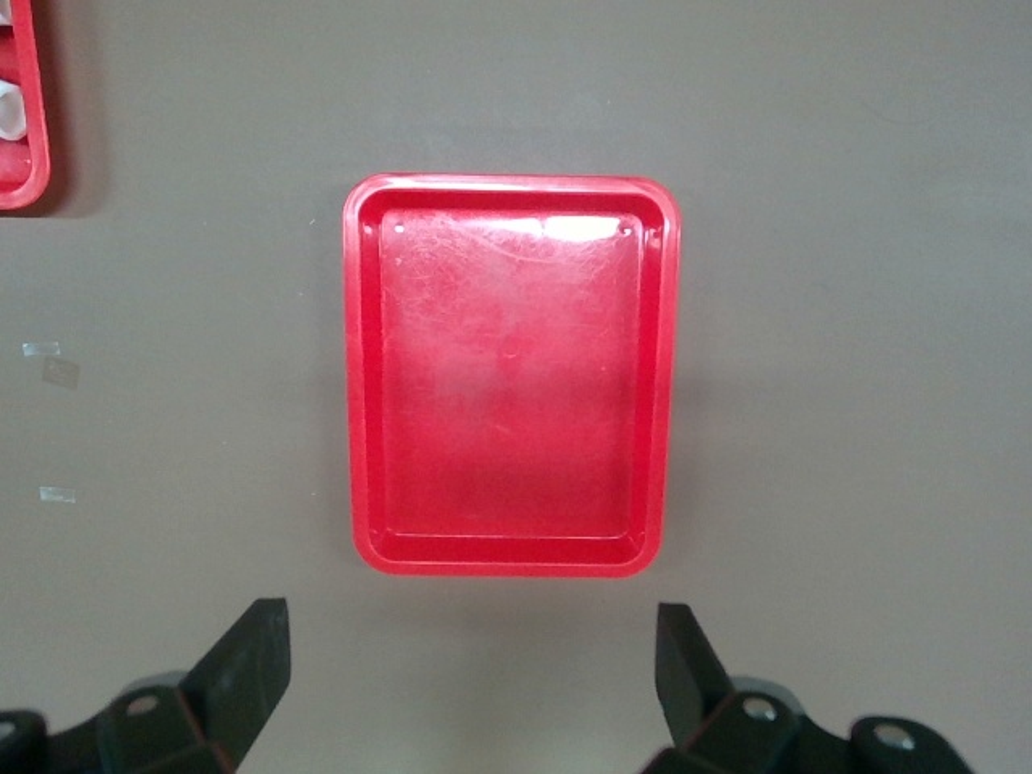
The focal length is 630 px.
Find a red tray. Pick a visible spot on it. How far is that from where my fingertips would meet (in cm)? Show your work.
Where the fingertips would meet: pixel (479, 616), depth ≈ 16.4 cm
Red tray: pixel (510, 302), depth ≈ 52.3 cm
Ahead = object depth - fingertip depth = 52.3 - 16.4 = 35.9 cm
Right of the fingertips ≈ 0.3 cm
Down from the fingertips ≈ -13.3 cm
Distance = √(ahead² + right² + down²) = √(35.9² + 0.3² + (-13.3)²) = 38.3 cm
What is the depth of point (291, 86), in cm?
49.2
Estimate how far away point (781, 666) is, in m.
0.589
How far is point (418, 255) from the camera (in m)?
0.516
